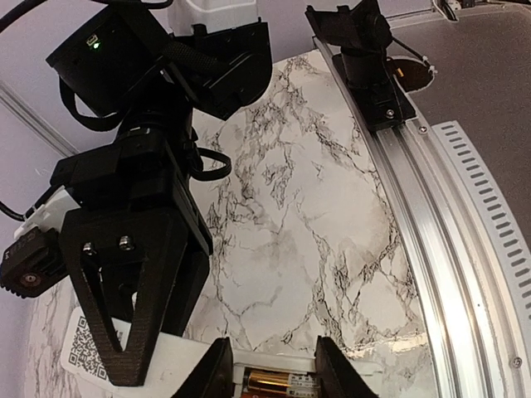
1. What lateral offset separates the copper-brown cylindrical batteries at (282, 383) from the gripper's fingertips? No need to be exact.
right 3 mm
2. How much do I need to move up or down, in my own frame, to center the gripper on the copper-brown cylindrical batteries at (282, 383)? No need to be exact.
down 14 mm
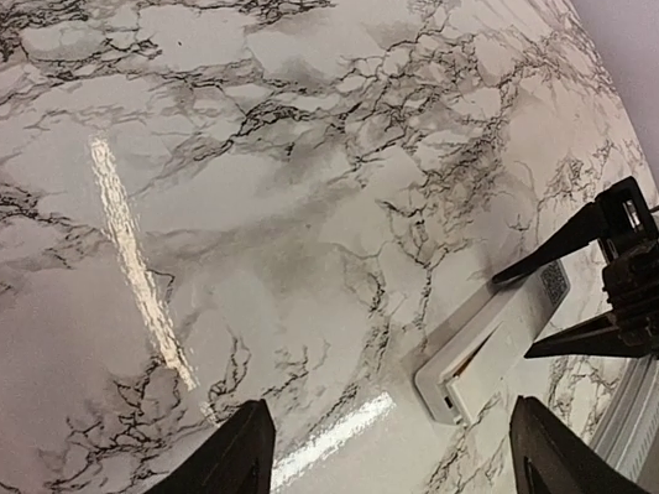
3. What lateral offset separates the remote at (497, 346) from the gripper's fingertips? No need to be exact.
right 58 mm
